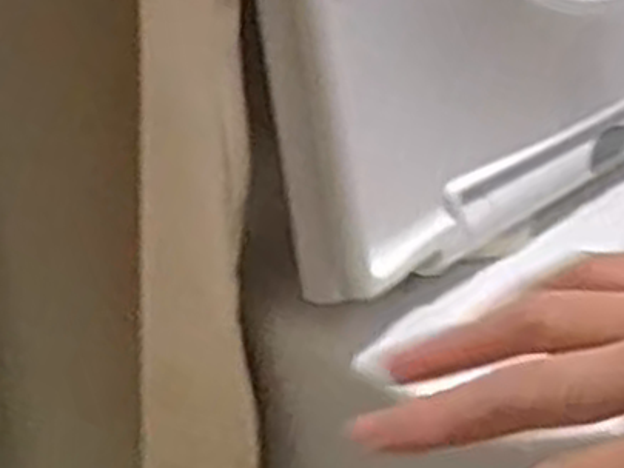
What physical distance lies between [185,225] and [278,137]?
72 millimetres

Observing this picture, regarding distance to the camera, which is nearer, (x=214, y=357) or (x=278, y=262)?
(x=214, y=357)

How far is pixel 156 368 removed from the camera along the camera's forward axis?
0.359m

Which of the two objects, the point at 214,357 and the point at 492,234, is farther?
the point at 492,234

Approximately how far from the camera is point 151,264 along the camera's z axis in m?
0.340

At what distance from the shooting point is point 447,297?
481mm

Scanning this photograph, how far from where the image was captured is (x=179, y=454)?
0.383m

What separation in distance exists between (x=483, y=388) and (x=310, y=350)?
0.450 ft

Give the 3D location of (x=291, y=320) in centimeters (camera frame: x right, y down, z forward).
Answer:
(-0.9, 3.4, 45.8)

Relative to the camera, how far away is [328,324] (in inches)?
18.09

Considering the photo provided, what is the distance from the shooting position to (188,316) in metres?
0.363

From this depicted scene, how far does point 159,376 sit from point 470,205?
16.0 centimetres

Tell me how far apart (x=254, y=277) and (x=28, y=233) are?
0.098 m

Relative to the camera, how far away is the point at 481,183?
463 mm

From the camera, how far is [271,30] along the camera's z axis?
39.1cm

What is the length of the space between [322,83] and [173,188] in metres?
0.093

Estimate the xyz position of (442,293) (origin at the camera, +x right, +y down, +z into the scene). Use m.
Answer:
(0.053, 0.024, 0.482)

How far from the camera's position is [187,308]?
0.361 metres

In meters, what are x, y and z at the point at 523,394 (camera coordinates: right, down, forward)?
(0.058, 0.044, 0.334)

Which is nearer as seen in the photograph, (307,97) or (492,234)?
(307,97)

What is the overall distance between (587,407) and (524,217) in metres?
0.176
